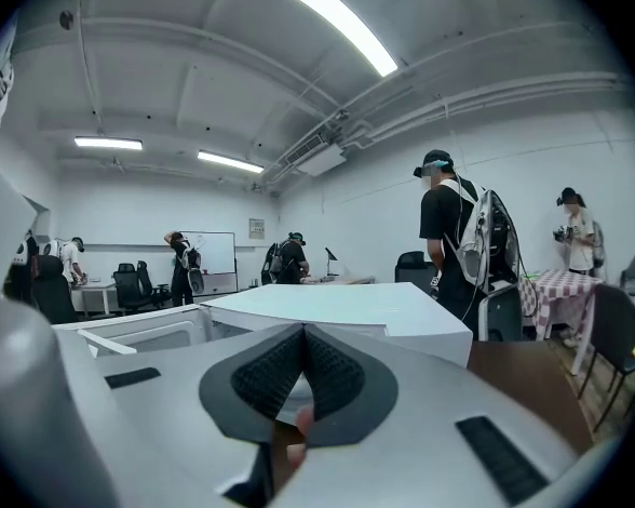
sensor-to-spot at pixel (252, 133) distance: 2.40 m
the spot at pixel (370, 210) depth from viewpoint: 2.59 m
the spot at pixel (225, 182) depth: 3.45 m
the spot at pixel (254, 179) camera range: 3.65 m
